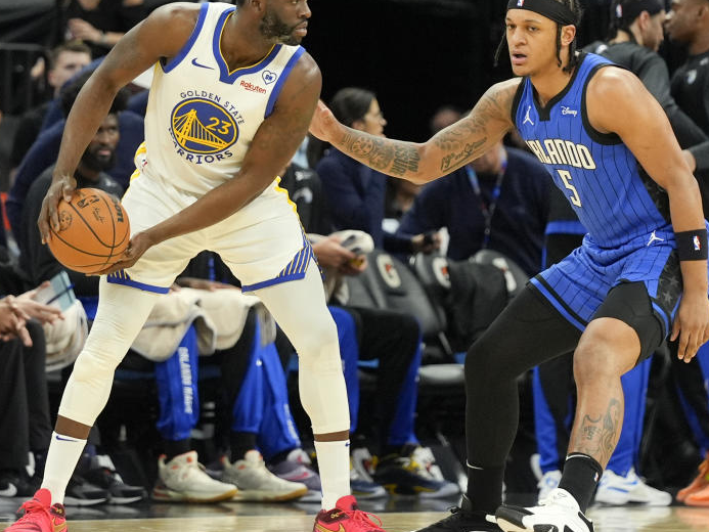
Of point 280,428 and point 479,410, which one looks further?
point 280,428

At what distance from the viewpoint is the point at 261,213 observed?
9.81m

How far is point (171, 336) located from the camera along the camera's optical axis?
13.8 m

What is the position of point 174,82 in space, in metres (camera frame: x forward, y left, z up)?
(9.50, 0.58, 0.59)

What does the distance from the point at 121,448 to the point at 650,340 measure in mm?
5996

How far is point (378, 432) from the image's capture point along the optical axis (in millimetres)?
15525

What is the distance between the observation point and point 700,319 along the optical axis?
9522mm

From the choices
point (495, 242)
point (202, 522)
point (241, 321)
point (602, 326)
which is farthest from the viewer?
point (495, 242)

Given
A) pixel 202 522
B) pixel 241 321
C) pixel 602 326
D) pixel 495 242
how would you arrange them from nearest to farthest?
pixel 602 326 < pixel 202 522 < pixel 241 321 < pixel 495 242

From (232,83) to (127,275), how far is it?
72cm

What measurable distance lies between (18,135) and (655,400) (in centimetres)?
411

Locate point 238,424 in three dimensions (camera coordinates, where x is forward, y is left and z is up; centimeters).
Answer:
(1413, 55, -76)

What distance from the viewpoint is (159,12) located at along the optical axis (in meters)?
9.43

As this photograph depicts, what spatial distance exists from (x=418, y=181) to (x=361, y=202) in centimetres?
597

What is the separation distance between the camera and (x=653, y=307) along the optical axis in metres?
9.25

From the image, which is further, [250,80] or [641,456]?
[641,456]

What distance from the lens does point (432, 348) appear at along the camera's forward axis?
55.1 feet

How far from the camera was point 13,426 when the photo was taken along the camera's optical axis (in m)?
13.3

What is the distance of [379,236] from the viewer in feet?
54.8

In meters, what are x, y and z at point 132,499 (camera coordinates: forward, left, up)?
(13.52, 1.02, -1.07)

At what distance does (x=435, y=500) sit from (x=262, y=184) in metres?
5.16

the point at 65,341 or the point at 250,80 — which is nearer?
the point at 250,80

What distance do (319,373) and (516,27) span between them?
4.31 feet
